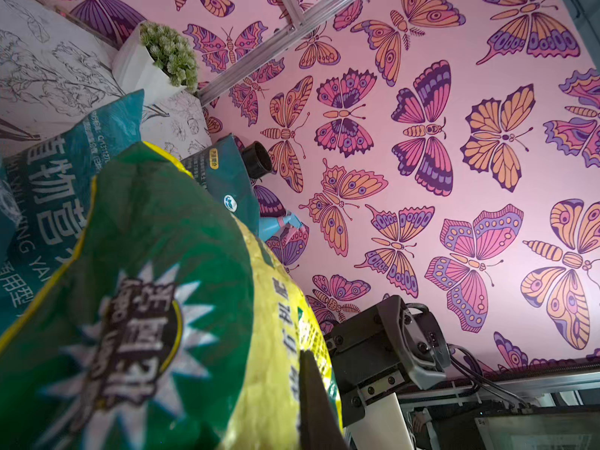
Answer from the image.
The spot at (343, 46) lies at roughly 723 millimeters from the camera.
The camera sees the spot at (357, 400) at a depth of 208 millimeters.
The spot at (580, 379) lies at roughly 537 millimeters from the camera.
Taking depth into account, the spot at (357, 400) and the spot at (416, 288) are 529 millimeters apart.
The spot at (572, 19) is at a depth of 544 millimeters.
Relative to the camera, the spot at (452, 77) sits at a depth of 626 millimeters.
